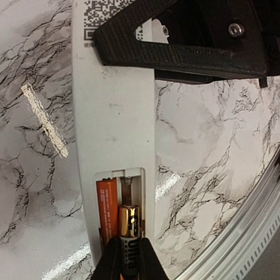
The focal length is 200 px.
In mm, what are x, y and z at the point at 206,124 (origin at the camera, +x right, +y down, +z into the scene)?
(88, -20, 250)

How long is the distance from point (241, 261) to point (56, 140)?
325mm

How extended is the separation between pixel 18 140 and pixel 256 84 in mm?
380

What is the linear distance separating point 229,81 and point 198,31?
214 mm

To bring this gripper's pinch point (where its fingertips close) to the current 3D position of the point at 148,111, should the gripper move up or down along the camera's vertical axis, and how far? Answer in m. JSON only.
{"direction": "up", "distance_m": 0.067}

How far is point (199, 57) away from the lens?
0.247 ft

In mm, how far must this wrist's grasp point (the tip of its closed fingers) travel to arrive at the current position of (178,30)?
126

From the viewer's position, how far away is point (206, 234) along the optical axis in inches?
9.07

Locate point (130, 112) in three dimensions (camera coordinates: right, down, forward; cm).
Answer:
(-0.4, -1.1, 8.1)

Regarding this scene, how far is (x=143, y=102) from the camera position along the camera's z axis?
0.270 feet

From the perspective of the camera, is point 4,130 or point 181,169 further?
point 181,169

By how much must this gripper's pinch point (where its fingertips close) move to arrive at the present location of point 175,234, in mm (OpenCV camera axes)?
(49, 56, 122)

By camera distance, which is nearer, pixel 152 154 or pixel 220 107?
pixel 152 154

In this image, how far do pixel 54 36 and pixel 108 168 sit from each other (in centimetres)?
19.0

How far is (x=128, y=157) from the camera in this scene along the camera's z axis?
0.279 feet

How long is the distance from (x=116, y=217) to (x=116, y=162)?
0.088 feet

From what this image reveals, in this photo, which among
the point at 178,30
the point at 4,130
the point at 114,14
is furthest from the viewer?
the point at 4,130

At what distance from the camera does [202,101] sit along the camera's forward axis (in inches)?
9.98

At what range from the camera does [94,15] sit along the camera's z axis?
0.068 m

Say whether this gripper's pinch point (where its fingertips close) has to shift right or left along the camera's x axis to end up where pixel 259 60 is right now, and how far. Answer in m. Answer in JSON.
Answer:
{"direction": "right", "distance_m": 0.062}

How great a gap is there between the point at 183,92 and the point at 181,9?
0.491 feet

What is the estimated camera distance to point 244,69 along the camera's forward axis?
0.078m

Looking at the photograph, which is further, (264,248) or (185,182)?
(264,248)

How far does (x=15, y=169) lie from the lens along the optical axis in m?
0.161

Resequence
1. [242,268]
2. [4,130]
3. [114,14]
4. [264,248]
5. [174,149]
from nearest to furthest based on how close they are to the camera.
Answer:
[114,14] → [4,130] → [174,149] → [242,268] → [264,248]

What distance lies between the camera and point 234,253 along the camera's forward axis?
0.810 ft

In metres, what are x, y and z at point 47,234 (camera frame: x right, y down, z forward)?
(-0.090, 0.093, 0.163)
